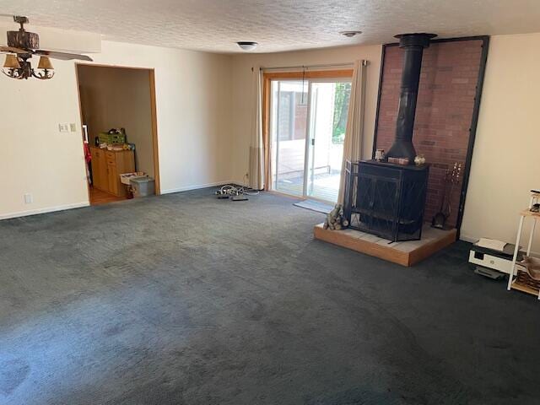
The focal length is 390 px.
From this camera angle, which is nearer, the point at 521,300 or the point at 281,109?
the point at 521,300

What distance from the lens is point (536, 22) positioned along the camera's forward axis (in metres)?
3.44

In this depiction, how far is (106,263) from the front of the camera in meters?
3.85

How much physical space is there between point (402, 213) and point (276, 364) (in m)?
2.45

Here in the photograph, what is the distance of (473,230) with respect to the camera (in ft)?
15.2

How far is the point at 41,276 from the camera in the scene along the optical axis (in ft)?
11.6

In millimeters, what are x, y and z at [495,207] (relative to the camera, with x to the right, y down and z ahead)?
(2571, 53, 4406)

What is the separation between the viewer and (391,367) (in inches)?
95.1

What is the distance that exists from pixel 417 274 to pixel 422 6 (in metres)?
2.35

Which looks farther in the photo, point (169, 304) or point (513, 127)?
point (513, 127)

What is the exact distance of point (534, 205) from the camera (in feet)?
11.5

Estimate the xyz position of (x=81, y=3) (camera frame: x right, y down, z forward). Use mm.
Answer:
(-1547, -1630, 3174)

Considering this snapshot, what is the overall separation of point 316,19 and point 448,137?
7.34 feet

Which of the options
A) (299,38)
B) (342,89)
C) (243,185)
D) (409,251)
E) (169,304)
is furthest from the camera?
(243,185)

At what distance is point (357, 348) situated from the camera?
2.59 m

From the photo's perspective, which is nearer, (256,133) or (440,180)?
(440,180)

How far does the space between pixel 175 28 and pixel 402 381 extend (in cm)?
399

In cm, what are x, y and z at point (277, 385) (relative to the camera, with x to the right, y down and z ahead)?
(4, 106, 224)

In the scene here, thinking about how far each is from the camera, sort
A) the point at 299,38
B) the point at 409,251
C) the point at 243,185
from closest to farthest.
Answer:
1. the point at 409,251
2. the point at 299,38
3. the point at 243,185

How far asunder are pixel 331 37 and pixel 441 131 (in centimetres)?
174

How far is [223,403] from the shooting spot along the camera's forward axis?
6.87 feet

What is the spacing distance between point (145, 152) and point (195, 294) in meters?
4.20

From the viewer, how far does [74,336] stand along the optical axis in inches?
105
